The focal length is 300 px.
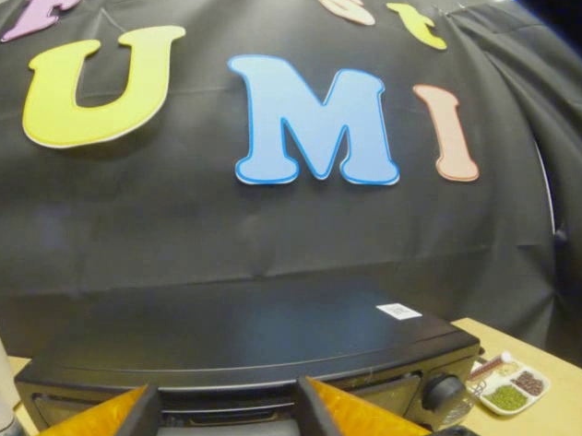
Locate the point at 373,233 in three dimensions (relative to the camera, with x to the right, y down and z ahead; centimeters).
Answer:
(16.9, 3.1, 58.9)

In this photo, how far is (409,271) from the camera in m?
0.619

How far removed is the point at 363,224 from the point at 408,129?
0.311 m

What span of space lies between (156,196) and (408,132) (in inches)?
23.16

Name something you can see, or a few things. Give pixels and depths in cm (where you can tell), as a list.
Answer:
- control knob (441, 391): 17.8 cm
- electric oven (255, 353): 18.2 cm
- wooden bench (550, 408)

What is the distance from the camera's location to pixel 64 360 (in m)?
0.137

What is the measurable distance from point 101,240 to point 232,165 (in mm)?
272

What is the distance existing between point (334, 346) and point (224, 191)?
370 millimetres

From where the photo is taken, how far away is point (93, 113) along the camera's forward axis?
41.9 cm

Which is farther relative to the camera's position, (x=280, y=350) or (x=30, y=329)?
(x=30, y=329)

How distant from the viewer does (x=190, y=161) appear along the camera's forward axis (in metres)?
0.481

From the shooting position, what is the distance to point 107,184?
428 mm

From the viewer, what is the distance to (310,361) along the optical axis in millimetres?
172

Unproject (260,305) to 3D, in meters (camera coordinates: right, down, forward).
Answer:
(-0.029, 0.101, 0.287)

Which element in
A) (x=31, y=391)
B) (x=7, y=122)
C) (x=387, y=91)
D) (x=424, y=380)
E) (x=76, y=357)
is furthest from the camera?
(x=387, y=91)

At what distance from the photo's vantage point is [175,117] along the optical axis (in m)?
0.478

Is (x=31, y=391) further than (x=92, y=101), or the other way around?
(x=92, y=101)

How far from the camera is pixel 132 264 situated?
435mm
